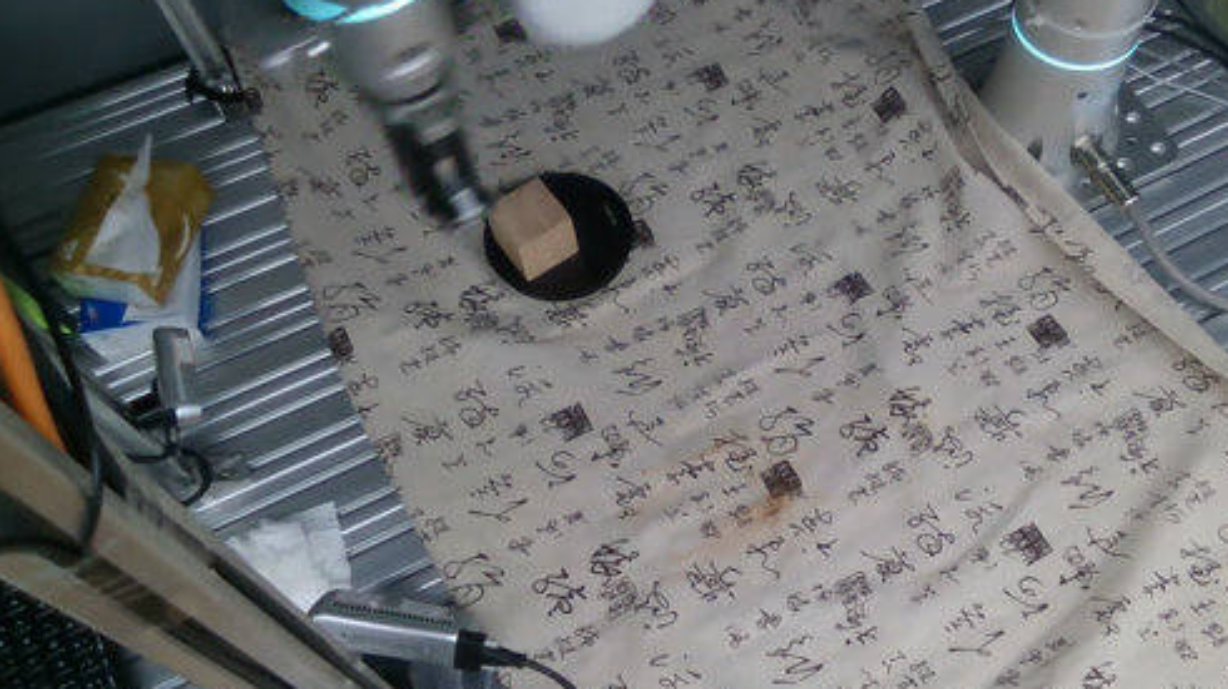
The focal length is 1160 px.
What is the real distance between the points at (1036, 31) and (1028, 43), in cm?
2.1
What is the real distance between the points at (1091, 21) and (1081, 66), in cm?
5.8
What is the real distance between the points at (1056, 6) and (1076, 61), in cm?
6.5
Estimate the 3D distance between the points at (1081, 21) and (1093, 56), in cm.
4.8
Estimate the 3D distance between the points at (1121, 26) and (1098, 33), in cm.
2.0
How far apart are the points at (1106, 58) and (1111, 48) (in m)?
0.013
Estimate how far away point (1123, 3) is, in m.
1.007
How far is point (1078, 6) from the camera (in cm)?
101.5
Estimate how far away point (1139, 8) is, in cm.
102.3
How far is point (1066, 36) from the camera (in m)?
1.049
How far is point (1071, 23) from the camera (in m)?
1.034
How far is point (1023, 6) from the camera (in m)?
1.071
